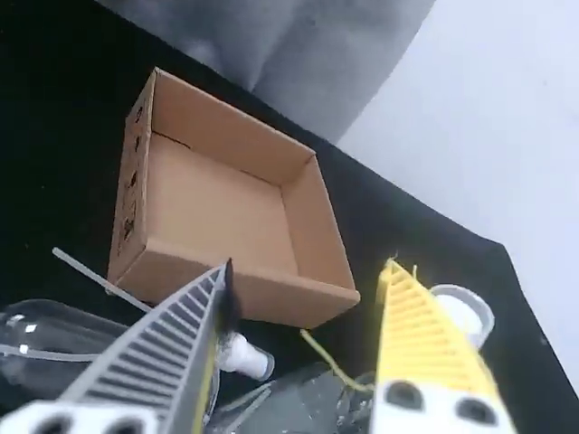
distance from camera to the spot at pixel (172, 385): 8.3 cm
distance camera to the spot at pixel (555, 375): 53.4 cm
camera distance difference the spot at pixel (384, 213) vs the spot at pixel (111, 320): 28.9 cm
the spot at pixel (133, 173) z distance from camera: 24.6 cm
range to the spot at pixel (332, 264): 31.0 cm
range to the spot at pixel (371, 94): 50.6 cm
